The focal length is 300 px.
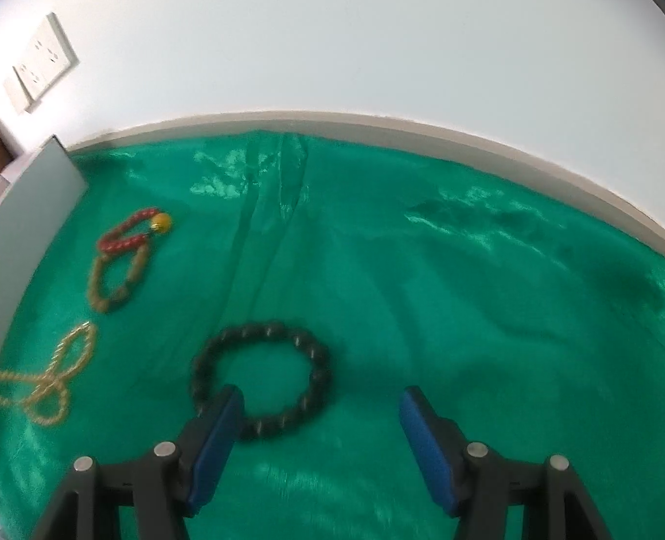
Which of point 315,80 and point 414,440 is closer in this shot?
point 414,440

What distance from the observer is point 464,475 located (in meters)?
0.060

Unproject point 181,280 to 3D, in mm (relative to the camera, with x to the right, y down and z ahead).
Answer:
(-103, 5, 188)

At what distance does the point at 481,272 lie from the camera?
0.169 meters

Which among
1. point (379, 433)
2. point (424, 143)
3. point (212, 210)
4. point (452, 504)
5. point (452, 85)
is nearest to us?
point (452, 504)

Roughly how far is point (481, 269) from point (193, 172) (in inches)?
9.28

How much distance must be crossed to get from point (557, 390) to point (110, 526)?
20.9 centimetres

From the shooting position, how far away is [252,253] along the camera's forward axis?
0.633 ft

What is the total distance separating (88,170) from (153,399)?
0.357 meters

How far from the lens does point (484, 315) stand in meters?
0.155

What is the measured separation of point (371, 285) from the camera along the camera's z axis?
0.565 feet

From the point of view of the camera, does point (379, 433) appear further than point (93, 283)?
No

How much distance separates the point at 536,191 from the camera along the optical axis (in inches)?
6.60

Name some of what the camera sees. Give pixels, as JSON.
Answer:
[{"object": "black bead bracelet", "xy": [262, 379]}]

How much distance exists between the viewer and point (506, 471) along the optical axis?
56mm

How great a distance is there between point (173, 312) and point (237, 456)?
0.100 m

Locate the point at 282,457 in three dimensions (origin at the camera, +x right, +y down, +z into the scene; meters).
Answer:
(-0.024, 0.090, 0.124)

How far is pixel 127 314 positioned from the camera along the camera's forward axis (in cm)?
17.8
